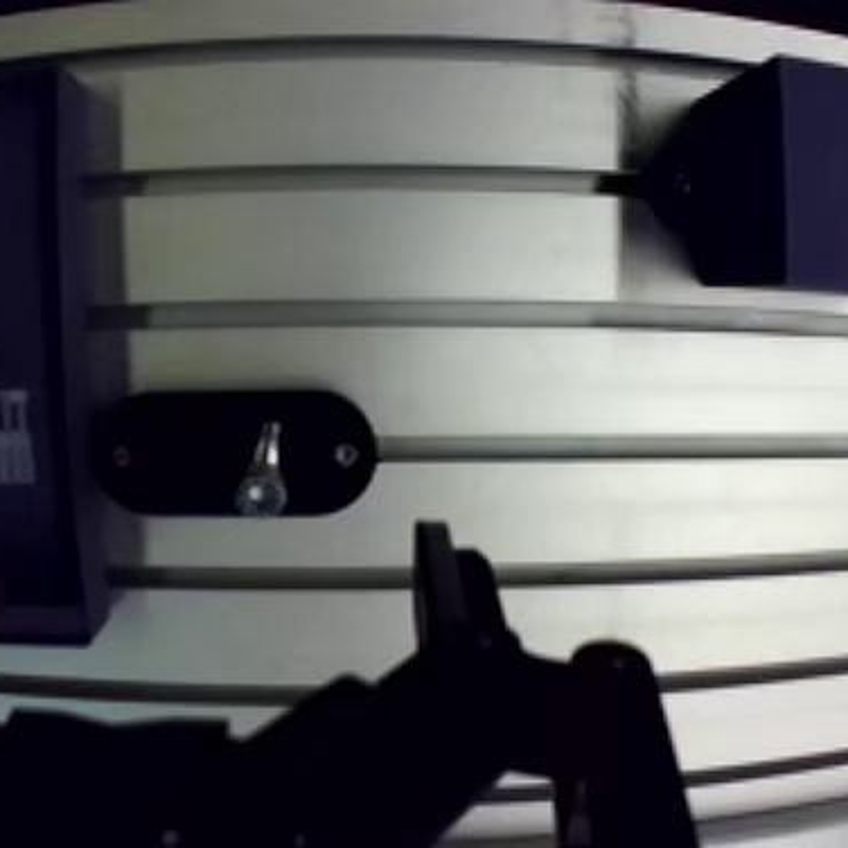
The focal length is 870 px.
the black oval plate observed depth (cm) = 30.8
